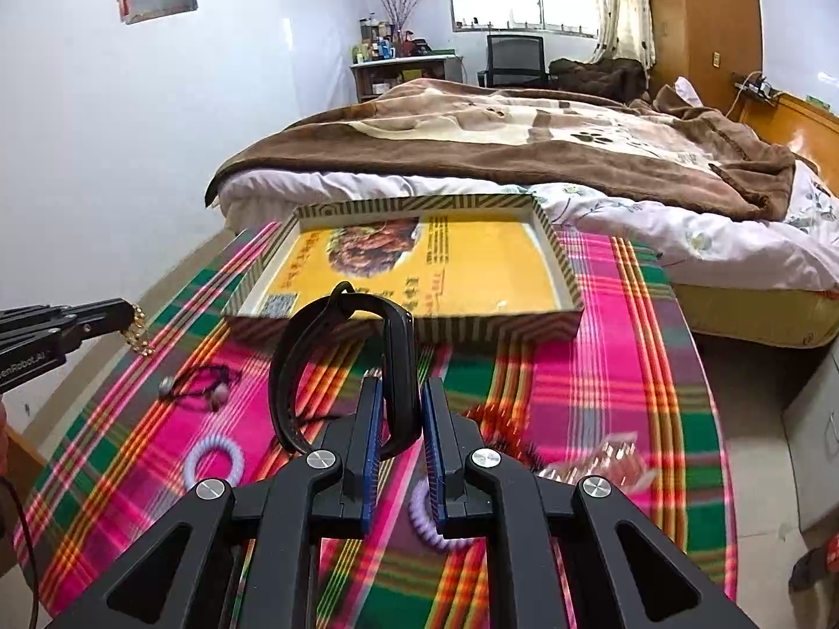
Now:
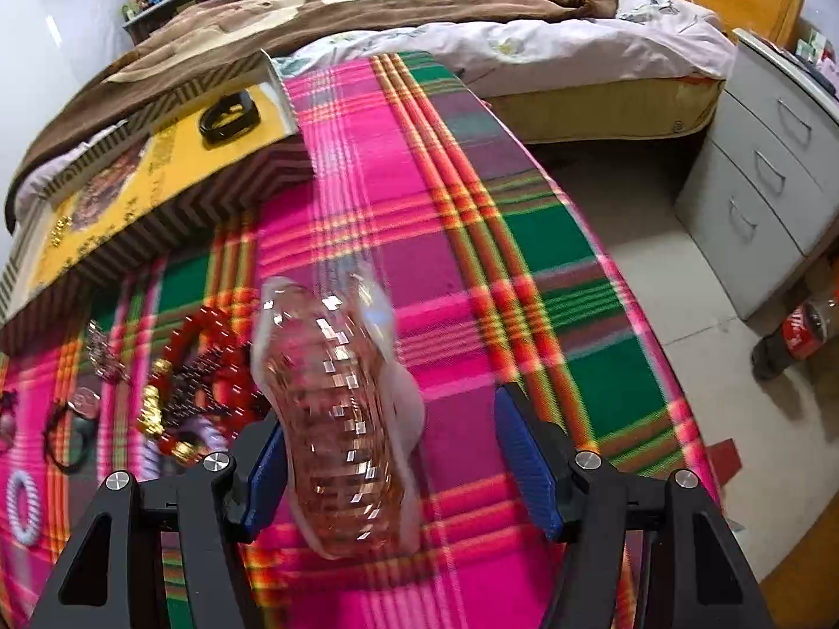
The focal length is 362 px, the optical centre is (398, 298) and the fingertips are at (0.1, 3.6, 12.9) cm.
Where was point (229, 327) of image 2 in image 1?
[511, 426]
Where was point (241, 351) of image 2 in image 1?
[520, 446]
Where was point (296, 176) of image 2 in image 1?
[565, 336]
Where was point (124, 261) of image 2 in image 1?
[416, 335]
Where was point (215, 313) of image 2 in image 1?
[504, 413]
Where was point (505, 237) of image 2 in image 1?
[678, 426]
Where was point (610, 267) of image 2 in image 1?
[724, 460]
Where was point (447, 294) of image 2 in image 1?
[640, 451]
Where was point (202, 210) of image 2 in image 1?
[497, 332]
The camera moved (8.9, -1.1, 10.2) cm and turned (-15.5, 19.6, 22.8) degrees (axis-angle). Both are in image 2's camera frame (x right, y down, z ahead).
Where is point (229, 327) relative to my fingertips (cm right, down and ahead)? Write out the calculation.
In image 1: (511, 426)
Lens distortion: too large to triangulate
Depth by eye ≈ 14.9 cm
Right of the camera ≈ -7.6 cm
Down from the camera ≈ 1.3 cm
From the fingertips = (right, down, depth) - fingertips = (-7.6, 1.3, 14.9) - (0.1, 3.6, 12.9) = (-7.7, -2.3, 2.0) cm
Between the fingers? no
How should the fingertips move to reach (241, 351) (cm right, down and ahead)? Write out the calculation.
In image 1: (520, 446)
Lens distortion: too large to triangulate
Depth by eye ≈ 14.0 cm
Right of the camera ≈ -6.6 cm
Down from the camera ≈ 2.2 cm
From the fingertips = (right, down, depth) - fingertips = (-6.6, 2.2, 14.0) - (0.1, 3.6, 12.9) = (-6.7, -1.4, 1.1) cm
Between the fingers? no
